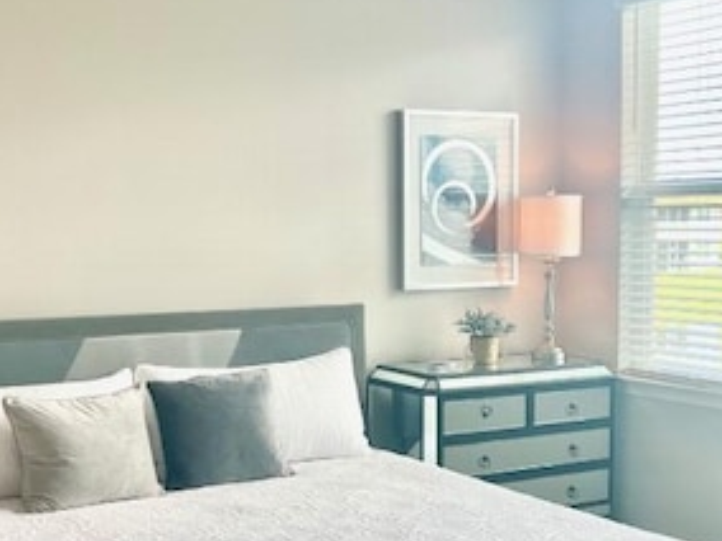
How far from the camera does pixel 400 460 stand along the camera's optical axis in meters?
4.29

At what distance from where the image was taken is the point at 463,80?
5.20 m

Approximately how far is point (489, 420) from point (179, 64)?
69.4 inches

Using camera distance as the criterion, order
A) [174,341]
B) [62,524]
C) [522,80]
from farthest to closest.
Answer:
[522,80] → [174,341] → [62,524]

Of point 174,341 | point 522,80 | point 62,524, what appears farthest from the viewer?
point 522,80

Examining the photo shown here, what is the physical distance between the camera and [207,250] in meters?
4.59

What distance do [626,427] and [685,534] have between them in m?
0.51

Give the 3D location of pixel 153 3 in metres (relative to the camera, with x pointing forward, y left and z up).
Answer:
(4.44, 0.75, 0.96)

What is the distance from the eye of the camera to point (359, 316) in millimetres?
4847

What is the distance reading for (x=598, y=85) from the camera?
208 inches

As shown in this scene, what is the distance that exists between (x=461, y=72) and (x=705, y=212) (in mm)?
1158

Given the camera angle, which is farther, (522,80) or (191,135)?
(522,80)

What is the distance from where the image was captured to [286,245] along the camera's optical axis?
478 centimetres

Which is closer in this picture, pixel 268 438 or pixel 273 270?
pixel 268 438

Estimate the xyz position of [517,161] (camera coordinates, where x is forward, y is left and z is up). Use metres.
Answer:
(5.33, -0.67, 0.47)

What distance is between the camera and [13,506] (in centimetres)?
360

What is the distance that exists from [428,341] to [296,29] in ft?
4.59

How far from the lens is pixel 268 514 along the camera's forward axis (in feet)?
11.5

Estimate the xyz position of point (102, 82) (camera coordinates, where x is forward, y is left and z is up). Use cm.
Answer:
(435, 91, 67)

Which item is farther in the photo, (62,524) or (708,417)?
(708,417)

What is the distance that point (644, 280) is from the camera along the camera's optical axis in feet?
16.7

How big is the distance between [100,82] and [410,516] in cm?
193

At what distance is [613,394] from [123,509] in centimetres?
236
